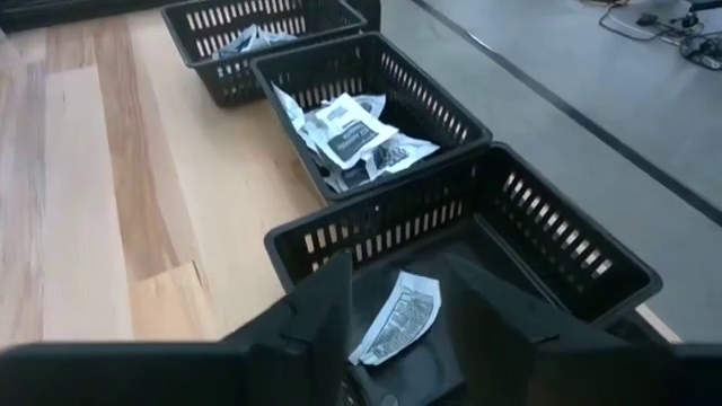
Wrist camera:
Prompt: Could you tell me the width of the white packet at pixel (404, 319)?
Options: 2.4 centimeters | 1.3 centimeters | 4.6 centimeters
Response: 2.4 centimeters

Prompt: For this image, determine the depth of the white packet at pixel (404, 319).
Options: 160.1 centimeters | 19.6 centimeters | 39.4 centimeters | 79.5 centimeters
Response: 19.6 centimeters

